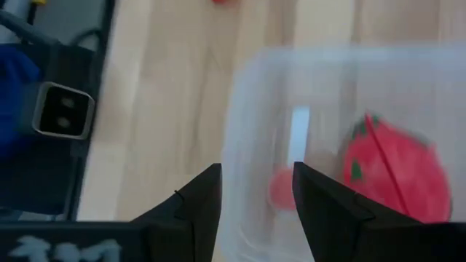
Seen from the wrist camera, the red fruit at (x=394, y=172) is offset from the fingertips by 66 millimetres right.
